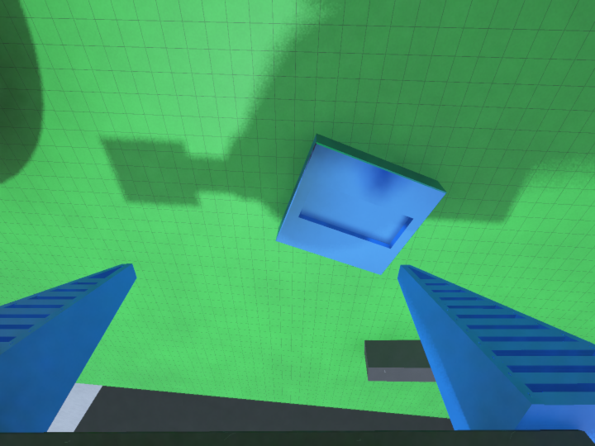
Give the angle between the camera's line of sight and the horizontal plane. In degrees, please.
55
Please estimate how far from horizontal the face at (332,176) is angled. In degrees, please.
0
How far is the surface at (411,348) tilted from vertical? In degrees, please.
0
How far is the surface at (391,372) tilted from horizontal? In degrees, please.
0
